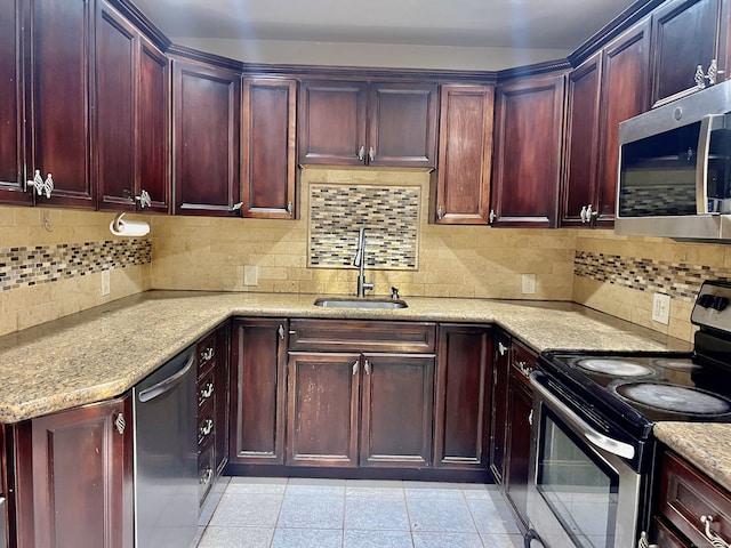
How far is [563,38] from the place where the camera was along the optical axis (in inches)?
116

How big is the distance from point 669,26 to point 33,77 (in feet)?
6.69

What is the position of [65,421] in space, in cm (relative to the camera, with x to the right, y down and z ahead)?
(-75, 37, 129)

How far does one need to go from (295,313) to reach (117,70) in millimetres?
1297

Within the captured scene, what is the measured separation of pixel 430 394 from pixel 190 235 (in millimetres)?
1705

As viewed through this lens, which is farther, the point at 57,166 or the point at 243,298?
the point at 243,298

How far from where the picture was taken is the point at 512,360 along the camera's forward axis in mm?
2342

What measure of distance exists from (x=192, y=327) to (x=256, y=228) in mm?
1143

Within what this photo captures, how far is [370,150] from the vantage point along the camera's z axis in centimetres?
280

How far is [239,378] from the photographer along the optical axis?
260cm

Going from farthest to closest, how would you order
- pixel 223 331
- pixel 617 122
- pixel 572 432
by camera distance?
pixel 223 331 > pixel 617 122 > pixel 572 432

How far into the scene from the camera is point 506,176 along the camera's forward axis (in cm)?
279

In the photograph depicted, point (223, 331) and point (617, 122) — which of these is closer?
point (617, 122)

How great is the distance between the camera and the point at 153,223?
10.2 feet

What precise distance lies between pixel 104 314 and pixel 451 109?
203 cm

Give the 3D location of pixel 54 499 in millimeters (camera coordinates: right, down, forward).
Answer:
(-779, 565, 1285)

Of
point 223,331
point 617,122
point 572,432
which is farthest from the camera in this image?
point 223,331

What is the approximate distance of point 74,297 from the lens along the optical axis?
229 centimetres

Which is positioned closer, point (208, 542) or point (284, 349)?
point (208, 542)

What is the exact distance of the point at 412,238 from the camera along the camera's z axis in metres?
3.15

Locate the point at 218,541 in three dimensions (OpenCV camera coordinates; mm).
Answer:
(-616, 1124, 2154)

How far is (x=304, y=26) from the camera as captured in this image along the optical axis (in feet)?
9.27

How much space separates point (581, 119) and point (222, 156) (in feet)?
6.00
